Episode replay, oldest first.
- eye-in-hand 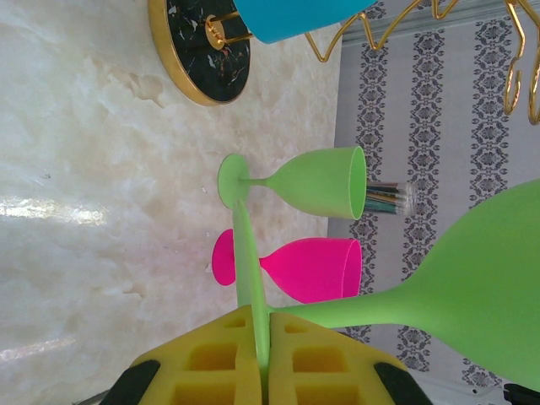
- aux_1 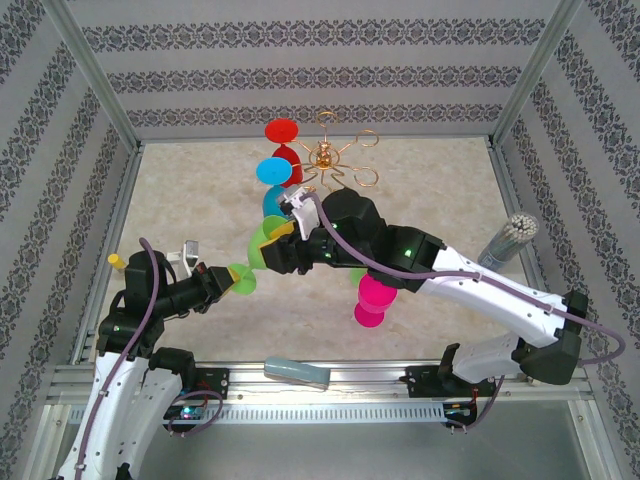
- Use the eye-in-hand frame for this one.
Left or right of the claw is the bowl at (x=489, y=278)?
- Right.
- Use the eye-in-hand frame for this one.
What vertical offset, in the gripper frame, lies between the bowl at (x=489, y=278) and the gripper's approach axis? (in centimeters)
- Up: 0.9 centimetres.
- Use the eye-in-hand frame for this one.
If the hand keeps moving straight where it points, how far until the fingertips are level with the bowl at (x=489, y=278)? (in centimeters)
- 1.0 centimetres.
